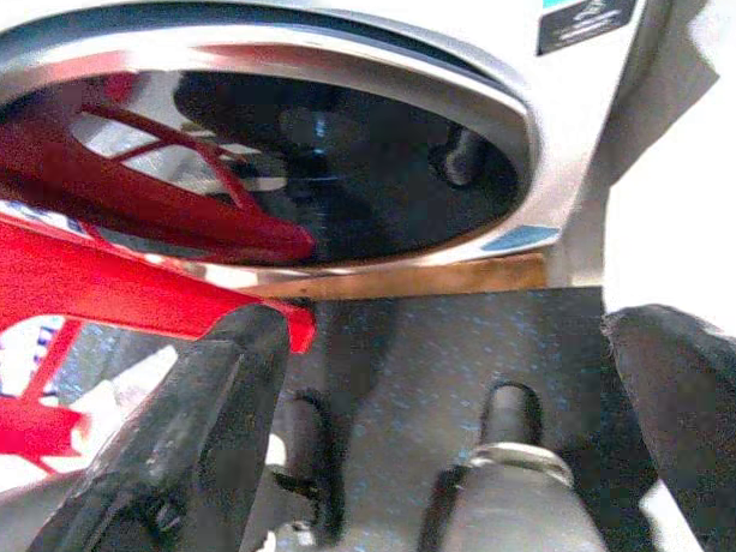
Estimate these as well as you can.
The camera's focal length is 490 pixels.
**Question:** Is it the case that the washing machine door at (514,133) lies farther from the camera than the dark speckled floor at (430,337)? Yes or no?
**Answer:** no

